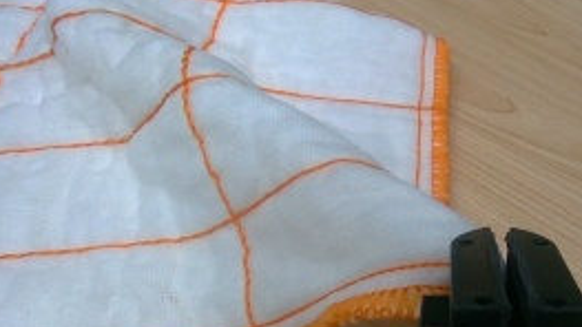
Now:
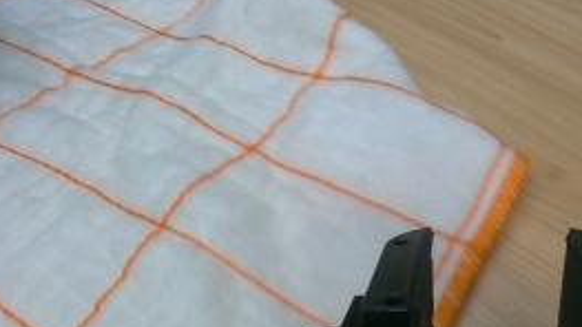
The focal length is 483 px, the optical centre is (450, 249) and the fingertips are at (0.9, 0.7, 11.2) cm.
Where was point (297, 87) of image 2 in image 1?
[212, 11]
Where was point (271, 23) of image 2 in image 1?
out of view
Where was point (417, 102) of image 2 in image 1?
[343, 10]
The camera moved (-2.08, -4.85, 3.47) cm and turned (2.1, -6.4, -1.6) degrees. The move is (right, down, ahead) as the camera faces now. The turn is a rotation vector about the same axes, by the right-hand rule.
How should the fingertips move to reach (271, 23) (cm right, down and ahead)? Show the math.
Match in image 1: out of view, so can't triangulate
Estimated depth ≈ 23.9 cm
Right of the camera ≈ -9.0 cm
Down from the camera ≈ -11.3 cm
From the fingertips = (right, down, depth) - fingertips = (-9.0, -11.3, 23.9) - (0.9, 0.7, 11.2) = (-9.9, -12.0, 12.7) cm
Would closing now pinch that exact spot? no
